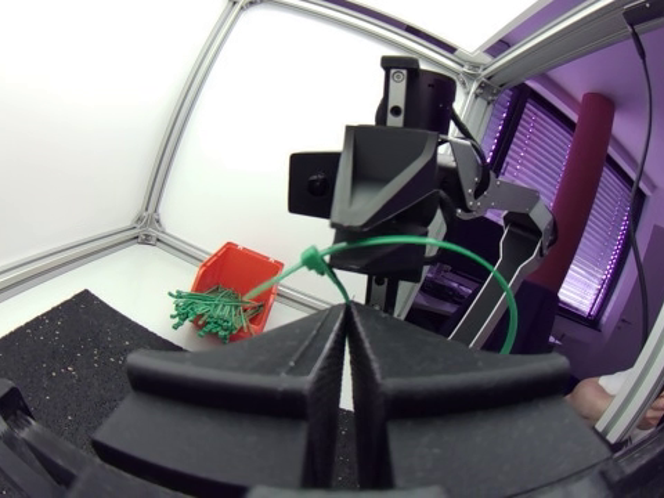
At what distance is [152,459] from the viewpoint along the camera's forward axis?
0.027 meters

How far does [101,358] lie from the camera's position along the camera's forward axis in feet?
1.087

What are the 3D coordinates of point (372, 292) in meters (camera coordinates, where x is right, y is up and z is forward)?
(0.026, -0.028, 0.196)

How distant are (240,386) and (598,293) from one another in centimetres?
396.4

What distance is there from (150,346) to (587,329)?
3.678 metres

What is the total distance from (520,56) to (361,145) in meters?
0.614

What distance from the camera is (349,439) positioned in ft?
1.338

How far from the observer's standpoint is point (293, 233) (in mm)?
811

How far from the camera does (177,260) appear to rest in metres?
0.763

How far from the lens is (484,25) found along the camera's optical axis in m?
0.483

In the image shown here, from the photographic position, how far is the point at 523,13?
1.248 ft

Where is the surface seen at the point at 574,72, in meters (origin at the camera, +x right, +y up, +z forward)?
(1.880, 1.336, 1.592)

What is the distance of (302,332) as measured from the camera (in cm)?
7.4

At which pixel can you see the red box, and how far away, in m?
[237,270], 0.701 m

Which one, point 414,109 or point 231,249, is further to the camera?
point 231,249

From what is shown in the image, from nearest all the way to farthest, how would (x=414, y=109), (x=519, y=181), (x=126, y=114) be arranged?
1. (x=414, y=109)
2. (x=126, y=114)
3. (x=519, y=181)

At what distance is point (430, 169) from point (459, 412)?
0.124 metres

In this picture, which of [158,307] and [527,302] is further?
[527,302]
